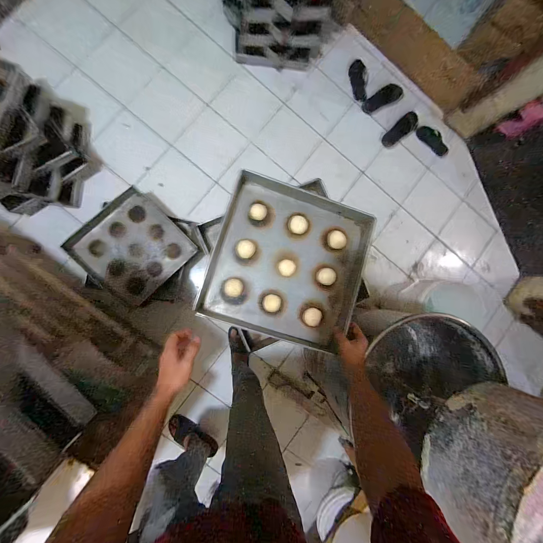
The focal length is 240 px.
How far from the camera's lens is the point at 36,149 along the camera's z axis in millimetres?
986

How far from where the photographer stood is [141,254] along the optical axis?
1156mm

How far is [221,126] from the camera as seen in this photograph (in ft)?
4.504

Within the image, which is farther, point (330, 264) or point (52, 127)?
point (52, 127)

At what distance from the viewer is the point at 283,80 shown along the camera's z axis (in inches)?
53.55

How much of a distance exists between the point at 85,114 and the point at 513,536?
6.357ft

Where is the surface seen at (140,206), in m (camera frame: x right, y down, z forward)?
(-0.620, -0.307, 1.160)

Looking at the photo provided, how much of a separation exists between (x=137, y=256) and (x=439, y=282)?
146.9 centimetres

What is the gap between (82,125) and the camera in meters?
1.162

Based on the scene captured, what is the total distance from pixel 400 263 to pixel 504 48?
1.223 m

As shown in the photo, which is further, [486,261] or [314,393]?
[486,261]

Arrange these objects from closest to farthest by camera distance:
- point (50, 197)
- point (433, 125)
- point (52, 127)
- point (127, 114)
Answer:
point (52, 127)
point (50, 197)
point (127, 114)
point (433, 125)

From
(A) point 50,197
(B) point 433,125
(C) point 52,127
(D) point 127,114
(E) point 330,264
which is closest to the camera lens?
(E) point 330,264

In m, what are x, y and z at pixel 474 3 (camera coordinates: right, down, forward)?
(1.290, -1.707, 1.554)

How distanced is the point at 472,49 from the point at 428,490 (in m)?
2.206

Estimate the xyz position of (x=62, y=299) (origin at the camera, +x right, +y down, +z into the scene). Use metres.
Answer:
(-0.857, 0.114, 1.000)

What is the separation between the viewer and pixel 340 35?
1.355 m

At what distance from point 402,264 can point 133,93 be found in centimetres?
184.0

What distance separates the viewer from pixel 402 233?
4.850ft

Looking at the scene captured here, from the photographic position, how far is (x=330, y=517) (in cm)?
110.4

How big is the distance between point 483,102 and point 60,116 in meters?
2.167

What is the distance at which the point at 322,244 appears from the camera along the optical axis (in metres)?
0.729

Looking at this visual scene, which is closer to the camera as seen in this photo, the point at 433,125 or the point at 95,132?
the point at 95,132
